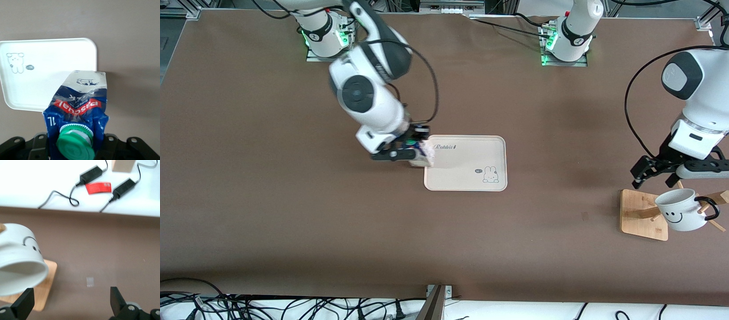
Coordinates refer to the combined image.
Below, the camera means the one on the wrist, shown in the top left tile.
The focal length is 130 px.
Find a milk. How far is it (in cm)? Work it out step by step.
Position in the image: (78, 110)
Endpoints: (43, 115), (106, 115)
Size in pixels = 106 − 43 = 63 px
True size ≈ 5.7 cm
Distance from the camera = focal length × true size / size in pixels = 130 × 5.7 / 63 = 11.8 cm
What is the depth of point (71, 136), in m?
0.101
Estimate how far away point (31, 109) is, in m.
0.411
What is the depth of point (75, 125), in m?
0.109
